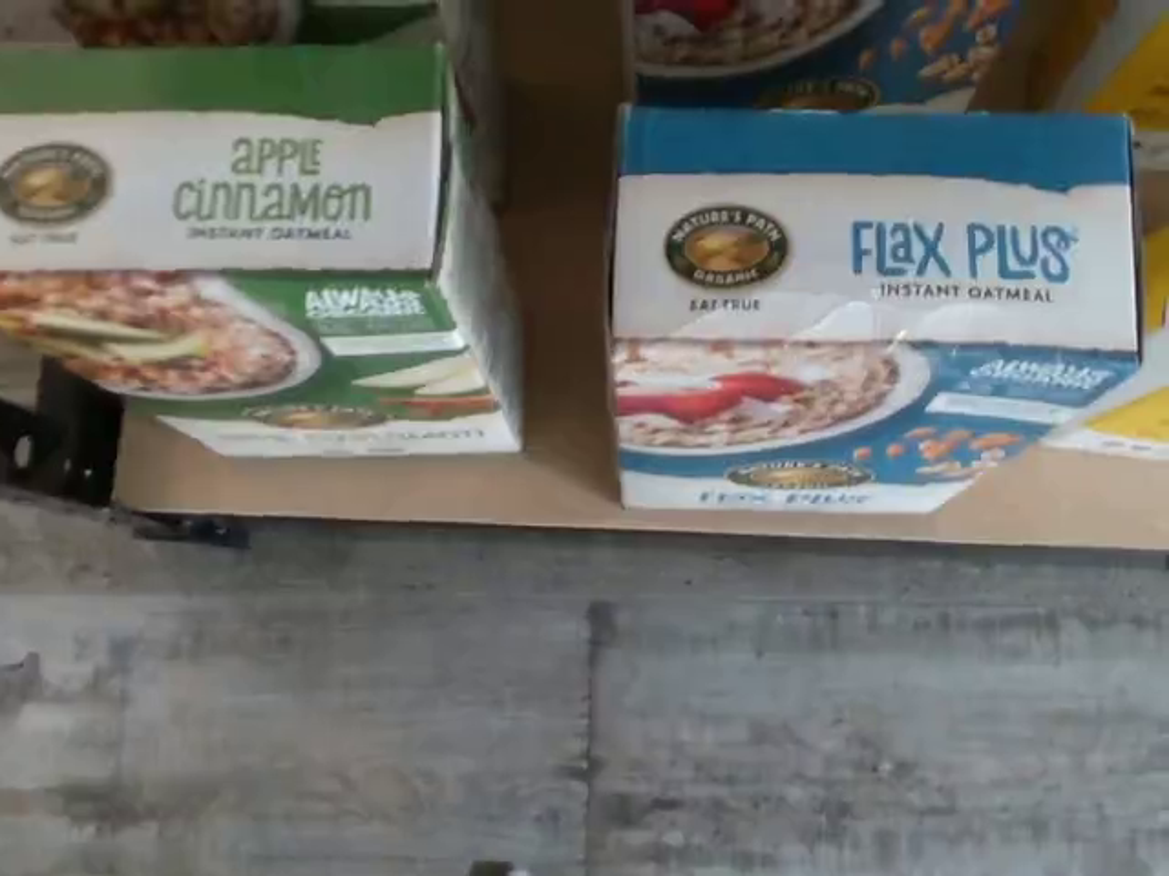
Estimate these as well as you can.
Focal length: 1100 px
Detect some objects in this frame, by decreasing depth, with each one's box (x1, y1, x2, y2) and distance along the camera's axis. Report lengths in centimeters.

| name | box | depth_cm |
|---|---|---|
| black metal bracket | [0, 361, 122, 507] | 43.1 |
| blue oatmeal box | [625, 0, 1025, 111] | 37.5 |
| green oatmeal box | [0, 44, 521, 456] | 26.8 |
| blue oatmeal box | [612, 108, 1140, 513] | 25.8 |

